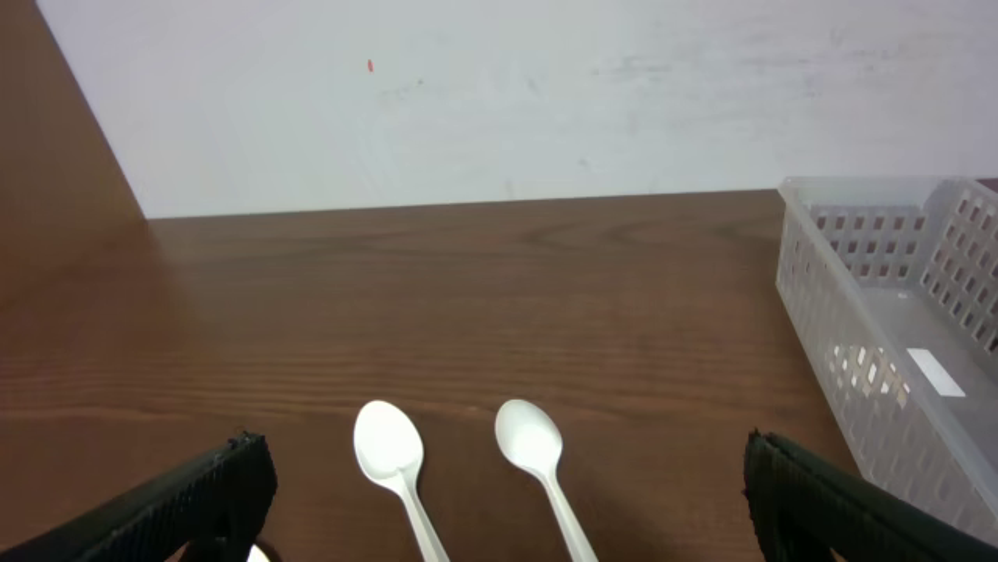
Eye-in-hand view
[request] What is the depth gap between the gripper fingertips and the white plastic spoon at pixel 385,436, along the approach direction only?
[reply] 16.1 centimeters forward.
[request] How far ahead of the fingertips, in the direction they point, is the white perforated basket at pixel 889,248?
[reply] 28.1 centimeters.
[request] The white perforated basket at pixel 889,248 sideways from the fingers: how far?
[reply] 29.2 centimeters to the right or so.
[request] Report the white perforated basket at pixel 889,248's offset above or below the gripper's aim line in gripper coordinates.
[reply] You'd move 7.2 centimeters down.
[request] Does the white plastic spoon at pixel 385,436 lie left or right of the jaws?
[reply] I'm going with left.
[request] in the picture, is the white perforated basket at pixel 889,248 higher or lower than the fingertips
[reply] In the picture, the white perforated basket at pixel 889,248 appears higher than the fingertips.
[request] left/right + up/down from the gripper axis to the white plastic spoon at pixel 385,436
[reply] It's 7.0 centimeters to the left and 14.4 centimeters down in the gripper's frame.
